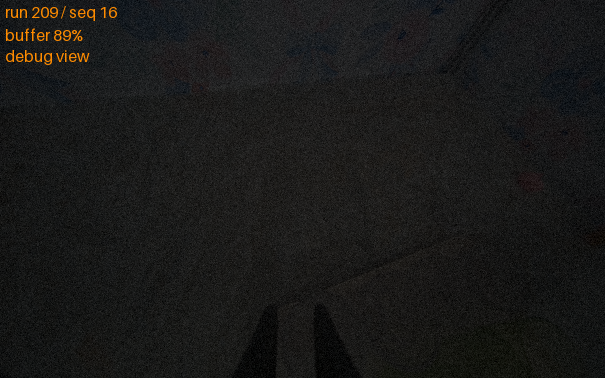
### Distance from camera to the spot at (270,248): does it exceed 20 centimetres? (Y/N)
Y

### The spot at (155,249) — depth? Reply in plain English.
The camera's distance to the spot at (155,249) comes out to 30 centimetres.

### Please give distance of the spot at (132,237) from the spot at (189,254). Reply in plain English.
The Euclidean distance from the spot at (132,237) to the spot at (189,254) measures 8 centimetres.

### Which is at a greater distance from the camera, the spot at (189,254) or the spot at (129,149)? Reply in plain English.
Comparing the spot at (189,254) with the spot at (129,149), the object at greater depth is the spot at (129,149).

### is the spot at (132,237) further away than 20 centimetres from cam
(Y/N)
Y

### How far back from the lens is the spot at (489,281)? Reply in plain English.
The camera is separated from the spot at (489,281) by 27 centimetres.

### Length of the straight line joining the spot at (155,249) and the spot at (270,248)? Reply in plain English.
Between the spot at (155,249) and the spot at (270,248), the distance is 16 centimetres.

